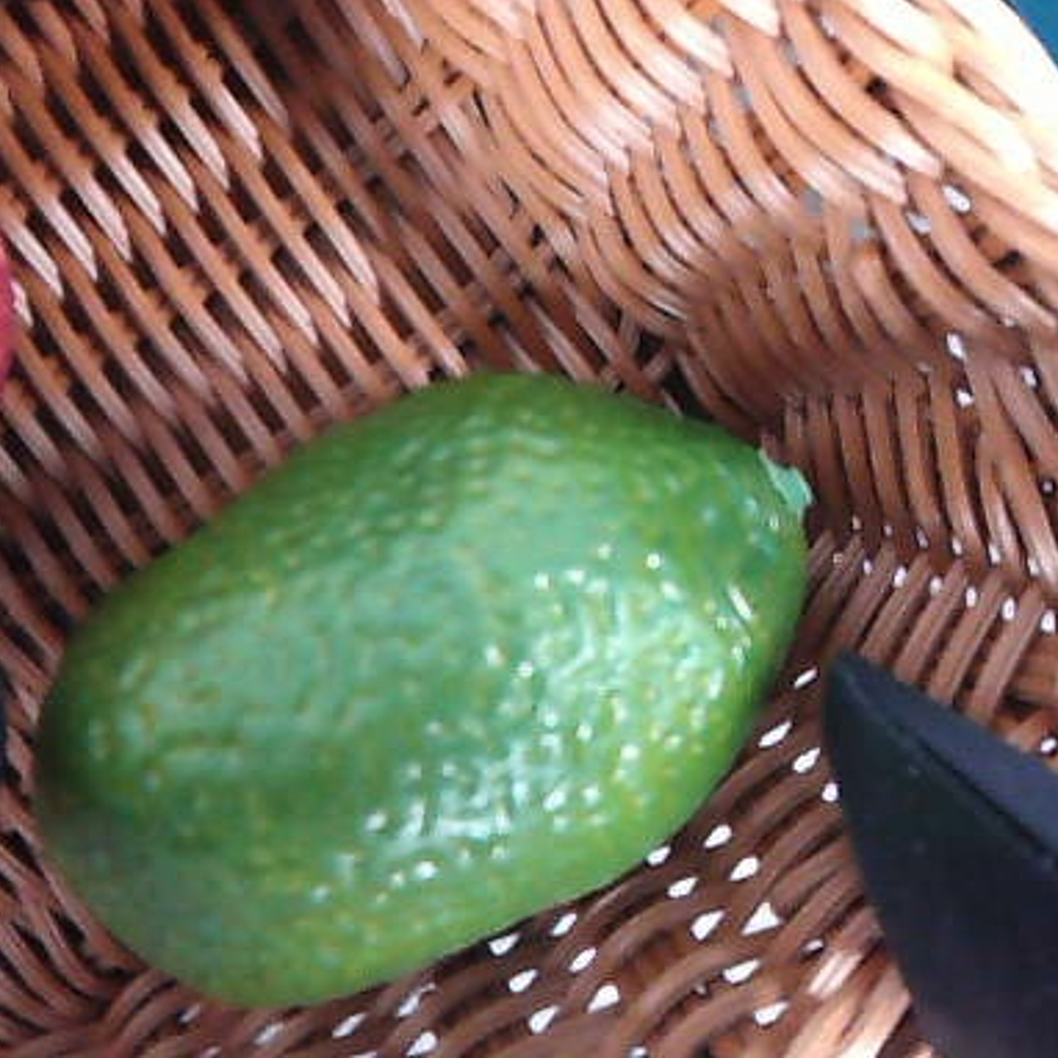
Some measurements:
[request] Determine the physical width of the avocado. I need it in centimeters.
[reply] Approximately 5.2 centimetres
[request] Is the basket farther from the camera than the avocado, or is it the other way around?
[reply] The basket
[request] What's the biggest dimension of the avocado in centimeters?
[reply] Approximately 8.7 centimetres
